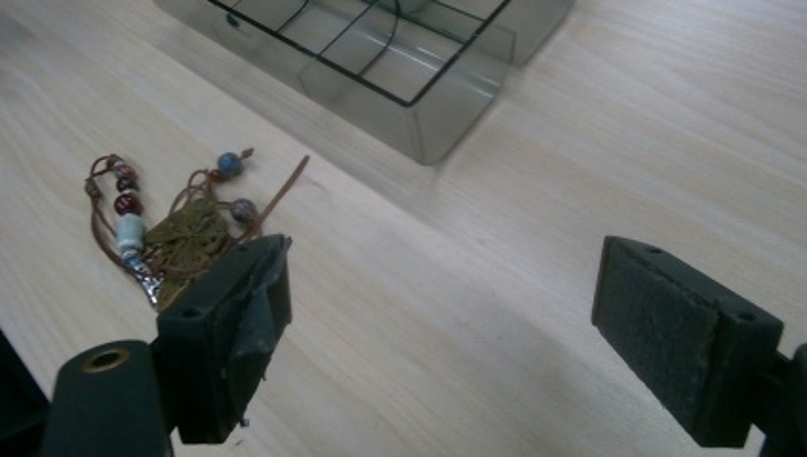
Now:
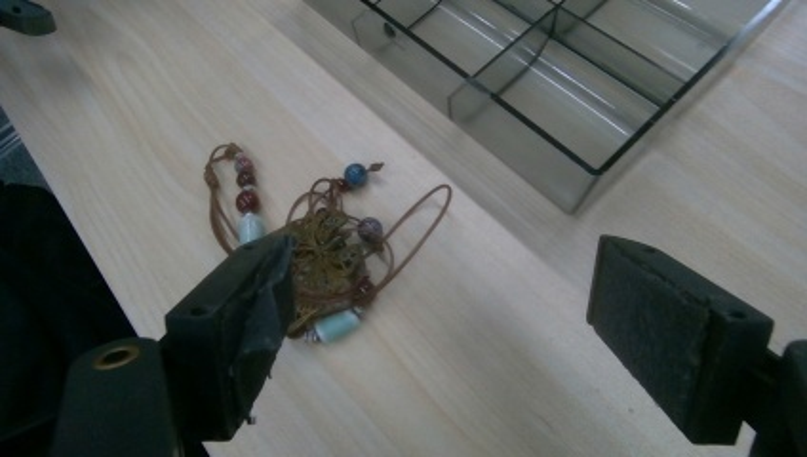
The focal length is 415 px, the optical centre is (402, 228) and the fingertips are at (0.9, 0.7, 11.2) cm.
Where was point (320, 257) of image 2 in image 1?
[191, 240]
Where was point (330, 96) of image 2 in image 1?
[208, 100]
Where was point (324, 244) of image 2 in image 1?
[195, 228]
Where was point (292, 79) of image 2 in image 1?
[173, 91]
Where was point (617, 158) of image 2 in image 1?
[428, 89]
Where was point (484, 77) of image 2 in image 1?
[333, 54]
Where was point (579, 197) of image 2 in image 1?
[416, 139]
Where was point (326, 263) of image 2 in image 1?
[194, 243]
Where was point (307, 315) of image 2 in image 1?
[177, 292]
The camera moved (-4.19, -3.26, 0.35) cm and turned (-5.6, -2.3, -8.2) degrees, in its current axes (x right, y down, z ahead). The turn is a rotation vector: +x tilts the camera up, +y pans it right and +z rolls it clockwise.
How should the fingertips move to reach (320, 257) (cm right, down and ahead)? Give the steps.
In image 1: (191, 240)
Lens distortion: small
With the camera's turn undone = (191, 240) rotated by (5.6, 2.3, 8.2) degrees = (214, 171)
Disparity in x = 214 - 320 = -106 px
Pixels from centre = 214 - 402 = -188 px
Depth = (focal length * move right - pixels from centre * move ahead) / disparity = (415 * (-4.19) - (-188) * 0.35) / (-106) = (-1738.85 - (-65.8)) / (-106) = -1673.05 / (-106) = 15.8 cm
Right of the camera = (x - centre x) * depth / focal length = (320 - 402) * 15.8 / 415 = -3.1 cm
Down from the camera = (y - centre y) * depth / focal length = (257 - 228) * 15.8 / 415 = 1.1 cm
From the fingertips = (right, down, depth) - fingertips = (-3.1, 1.1, 15.8) - (0.9, 0.7, 11.2) = (-4.0, 0.4, 4.6) cm
Would closing now pinch that exact spot? no
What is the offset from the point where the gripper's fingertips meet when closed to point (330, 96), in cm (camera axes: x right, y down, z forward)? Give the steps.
In image 1: (208, 100)
Lens distortion: small
With the camera's turn undone = (208, 100) rotated by (5.6, 2.3, 8.2) degrees = (244, 31)
Disparity in x = 244 - 330 = -86 px
Pixels from centre = 244 - 402 = -158 px
Depth = (focal length * move right - pixels from centre * move ahead) / disparity = (415 * (-4.19) - (-158) * 0.35) / (-86) = (-1738.85 - (-55.3)) / (-86) = -1683.55 / (-86) = 19.6 cm
Right of the camera = (x - centre x) * depth / focal length = (330 - 402) * 19.6 / 415 = -3.4 cm
Down from the camera = (y - centre y) * depth / focal length = (96 - 228) * 19.6 / 415 = -6.2 cm
From the fingertips = (right, down, depth) - fingertips = (-3.4, -6.2, 19.6) - (0.9, 0.7, 11.2) = (-4.3, -6.9, 8.4) cm
Would closing now pinch that exact spot? no
